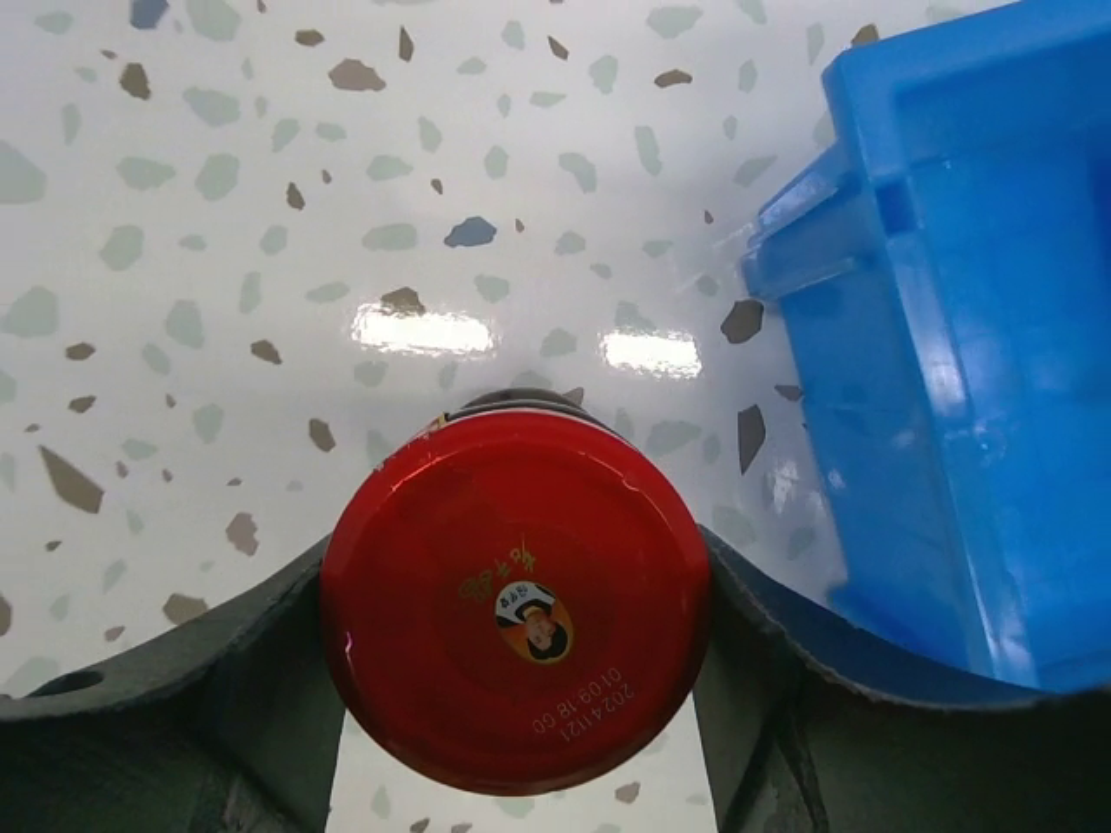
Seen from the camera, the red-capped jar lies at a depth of 4 in.
